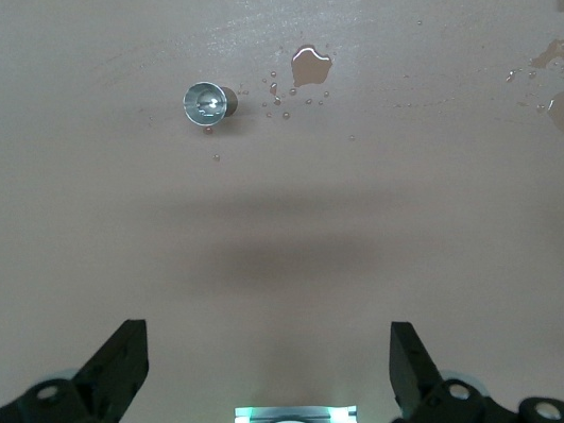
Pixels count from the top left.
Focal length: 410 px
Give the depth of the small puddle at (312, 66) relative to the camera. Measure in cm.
55.7 centimeters.
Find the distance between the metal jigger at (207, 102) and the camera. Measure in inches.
18.2 inches.
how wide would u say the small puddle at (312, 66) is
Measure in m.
0.056 meters.
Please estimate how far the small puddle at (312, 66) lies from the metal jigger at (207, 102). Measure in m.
0.167 meters.
